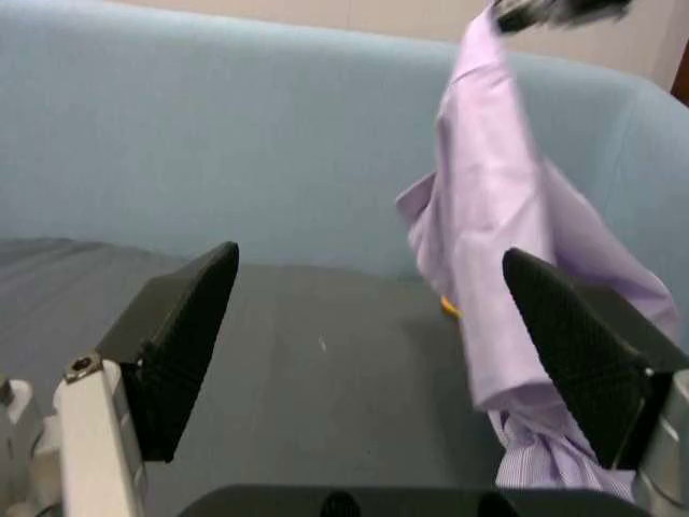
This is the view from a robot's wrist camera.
In camera coordinates, the spot at pixel (234,381) has a depth of 0.417 m.
The estimated depth of the spot at pixel (206,442) from the camera is 0.357 m.
The spot at pixel (418,447) is at a depth of 0.371 m.
When the spot at pixel (421,434) and the spot at pixel (561,284) are compared by camera distance, the farther is the spot at pixel (421,434).
Comparing the spot at pixel (249,369) with the spot at pixel (206,435), the object at greater depth is the spot at pixel (249,369).
In the real scene, the spot at pixel (418,447) and the spot at pixel (249,369) are separated by 0.212 m, point to point.
